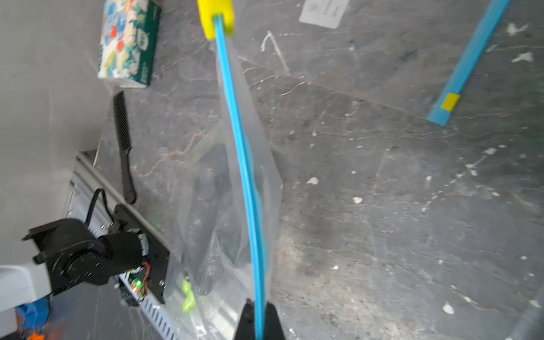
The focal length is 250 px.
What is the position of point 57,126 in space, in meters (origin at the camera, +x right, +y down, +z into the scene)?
(-0.465, -0.087, 0.525)

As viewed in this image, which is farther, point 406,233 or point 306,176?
point 306,176

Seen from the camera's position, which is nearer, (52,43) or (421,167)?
(421,167)

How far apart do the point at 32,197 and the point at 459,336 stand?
30.13 inches

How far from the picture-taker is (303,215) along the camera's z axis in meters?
0.29

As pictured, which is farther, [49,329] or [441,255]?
[49,329]

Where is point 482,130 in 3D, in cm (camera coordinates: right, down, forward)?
(17.7, -3.1, 21.9)

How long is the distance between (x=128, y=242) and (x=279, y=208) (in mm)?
260

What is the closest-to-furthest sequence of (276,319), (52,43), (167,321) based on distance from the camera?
1. (276,319)
2. (167,321)
3. (52,43)

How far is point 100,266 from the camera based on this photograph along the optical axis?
0.33 m

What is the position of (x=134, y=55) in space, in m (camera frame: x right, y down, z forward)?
(-0.233, -0.181, 0.417)

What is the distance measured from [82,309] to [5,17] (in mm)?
535

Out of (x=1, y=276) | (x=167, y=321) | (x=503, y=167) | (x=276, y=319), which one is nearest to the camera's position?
(x=276, y=319)

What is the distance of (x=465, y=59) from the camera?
227 millimetres

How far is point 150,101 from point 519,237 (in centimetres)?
50.9

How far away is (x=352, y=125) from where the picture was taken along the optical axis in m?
0.27

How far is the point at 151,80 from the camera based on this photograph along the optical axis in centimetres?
45.1

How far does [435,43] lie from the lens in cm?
24.0

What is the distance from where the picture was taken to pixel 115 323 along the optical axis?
1.492ft

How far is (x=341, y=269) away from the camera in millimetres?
268

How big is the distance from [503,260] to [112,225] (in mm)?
548

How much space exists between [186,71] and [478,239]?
0.42 metres

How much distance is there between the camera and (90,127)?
57.6cm
